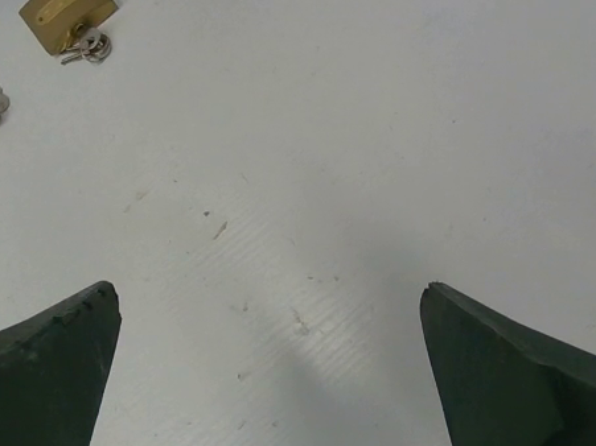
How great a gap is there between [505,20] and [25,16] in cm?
36.8

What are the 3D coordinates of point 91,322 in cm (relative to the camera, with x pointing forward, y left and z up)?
(12.4, 5.1, -2.5)

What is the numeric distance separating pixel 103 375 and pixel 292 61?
0.971ft

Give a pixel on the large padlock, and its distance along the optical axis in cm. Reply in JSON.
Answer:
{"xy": [69, 8], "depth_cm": 39.7}

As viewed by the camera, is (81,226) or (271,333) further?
(81,226)

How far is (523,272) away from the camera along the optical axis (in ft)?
1.045

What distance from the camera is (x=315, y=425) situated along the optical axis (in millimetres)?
312

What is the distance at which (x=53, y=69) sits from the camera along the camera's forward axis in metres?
0.408

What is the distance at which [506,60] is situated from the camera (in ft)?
1.166

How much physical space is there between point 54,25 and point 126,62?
63 mm

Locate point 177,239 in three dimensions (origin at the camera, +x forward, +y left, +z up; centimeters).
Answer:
(35.6, 8.4, -1.2)

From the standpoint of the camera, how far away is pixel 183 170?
369 mm

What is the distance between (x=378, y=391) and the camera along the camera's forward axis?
0.312 m

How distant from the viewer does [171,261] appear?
352 mm

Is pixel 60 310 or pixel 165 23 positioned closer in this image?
pixel 60 310

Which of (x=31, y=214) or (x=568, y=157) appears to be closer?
(x=568, y=157)

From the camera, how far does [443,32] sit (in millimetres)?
368

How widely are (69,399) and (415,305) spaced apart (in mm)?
246
